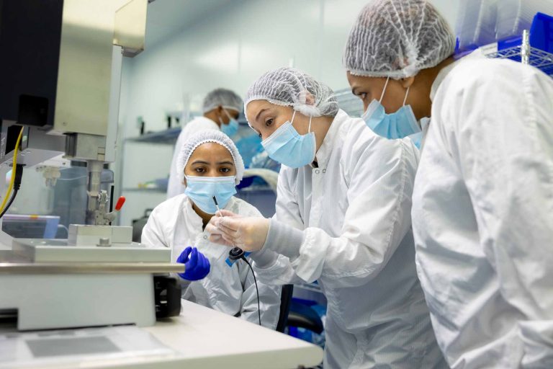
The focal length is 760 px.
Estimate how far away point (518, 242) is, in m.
1.65
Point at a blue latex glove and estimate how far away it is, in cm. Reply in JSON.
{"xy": [194, 264], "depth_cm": 214.6}
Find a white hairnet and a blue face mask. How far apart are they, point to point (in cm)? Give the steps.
White hairnet: at (294, 92), depth ≈ 244.3 cm
Blue face mask: at (391, 120), depth ≈ 206.6 cm
Difference in the image plane ≈ 28.3 cm
Depth difference = 244.3 − 206.6 = 37.7 cm
Total distance = √(difference in the image plane² + depth difference²) = √(28.3² + 37.7²) = 47.1 cm
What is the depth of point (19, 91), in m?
1.76
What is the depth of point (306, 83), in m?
2.47
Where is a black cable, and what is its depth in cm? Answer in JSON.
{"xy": [256, 290], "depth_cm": 260.2}
